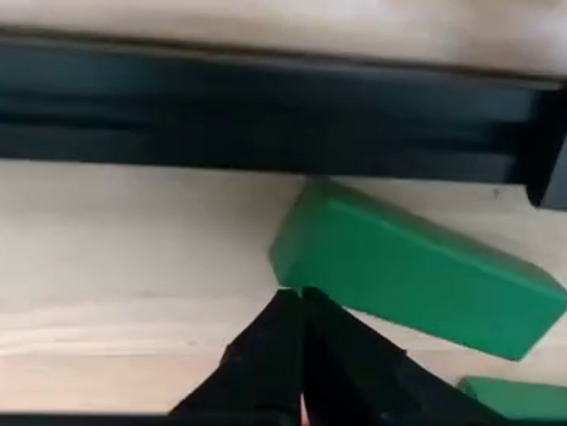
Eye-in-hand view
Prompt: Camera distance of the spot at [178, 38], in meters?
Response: 0.097 meters.

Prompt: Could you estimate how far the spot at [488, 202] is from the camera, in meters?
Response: 0.127 meters.

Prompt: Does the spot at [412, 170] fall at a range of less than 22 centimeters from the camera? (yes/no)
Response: Yes.

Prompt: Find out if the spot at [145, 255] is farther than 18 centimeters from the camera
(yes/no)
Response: No.

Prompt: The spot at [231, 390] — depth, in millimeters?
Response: 62 millimeters.

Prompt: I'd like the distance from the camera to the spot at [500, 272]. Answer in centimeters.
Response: 12.2 centimeters.

